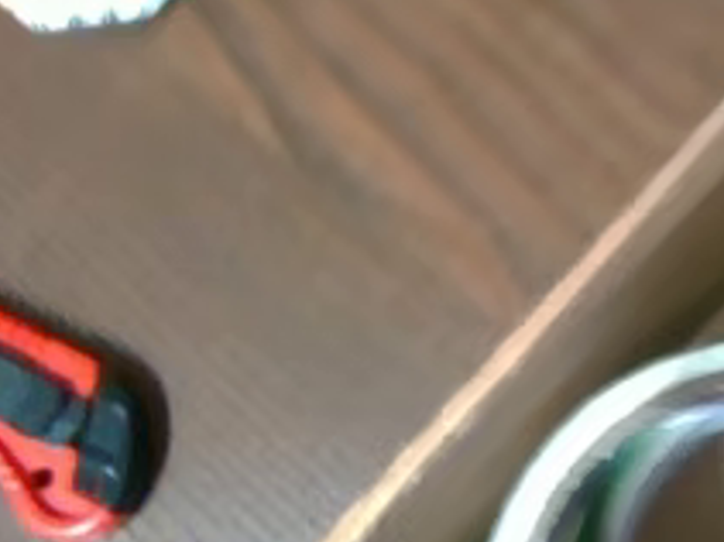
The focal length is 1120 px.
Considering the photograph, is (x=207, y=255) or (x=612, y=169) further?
(x=207, y=255)

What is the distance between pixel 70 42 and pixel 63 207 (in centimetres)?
4.3

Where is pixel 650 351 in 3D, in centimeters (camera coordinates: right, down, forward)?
(5.4, 1.5, 20.5)

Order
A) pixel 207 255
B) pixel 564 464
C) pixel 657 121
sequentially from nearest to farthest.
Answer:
1. pixel 564 464
2. pixel 657 121
3. pixel 207 255

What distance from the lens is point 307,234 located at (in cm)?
26.9

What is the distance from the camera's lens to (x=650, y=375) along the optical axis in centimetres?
16.3

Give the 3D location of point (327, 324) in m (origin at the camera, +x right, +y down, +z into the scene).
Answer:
(-0.006, 0.012, 0.262)

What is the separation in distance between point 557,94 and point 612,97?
13 millimetres

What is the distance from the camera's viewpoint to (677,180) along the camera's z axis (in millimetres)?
152

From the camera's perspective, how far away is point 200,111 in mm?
285

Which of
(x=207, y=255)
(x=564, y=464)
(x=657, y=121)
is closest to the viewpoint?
(x=564, y=464)

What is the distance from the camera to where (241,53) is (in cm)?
28.5

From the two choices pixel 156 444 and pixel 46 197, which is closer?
pixel 156 444

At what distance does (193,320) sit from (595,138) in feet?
0.333

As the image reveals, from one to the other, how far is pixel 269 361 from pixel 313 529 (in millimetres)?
39

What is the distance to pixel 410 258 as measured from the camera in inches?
10.25

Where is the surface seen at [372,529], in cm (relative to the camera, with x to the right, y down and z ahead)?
(0.2, 3.4, 14.9)

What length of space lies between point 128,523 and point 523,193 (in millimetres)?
114

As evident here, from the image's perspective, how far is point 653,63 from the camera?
25.5cm

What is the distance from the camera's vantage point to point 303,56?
0.281 metres

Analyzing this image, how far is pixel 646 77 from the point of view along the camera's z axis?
254mm

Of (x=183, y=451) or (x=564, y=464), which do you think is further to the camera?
(x=183, y=451)

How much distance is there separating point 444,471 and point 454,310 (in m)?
0.099
